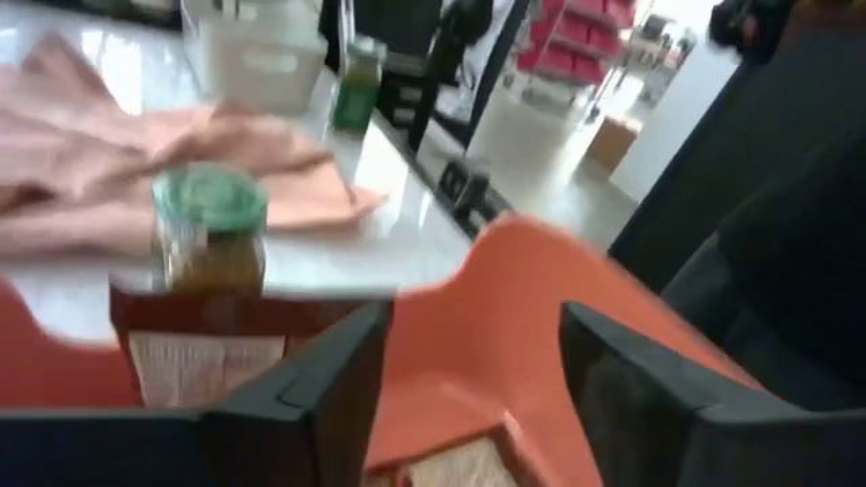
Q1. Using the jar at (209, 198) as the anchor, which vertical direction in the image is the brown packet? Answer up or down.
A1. Down

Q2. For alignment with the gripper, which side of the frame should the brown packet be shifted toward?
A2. Right

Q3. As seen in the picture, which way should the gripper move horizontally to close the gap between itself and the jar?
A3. Left

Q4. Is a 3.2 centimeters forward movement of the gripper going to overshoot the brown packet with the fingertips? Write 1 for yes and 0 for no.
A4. 1

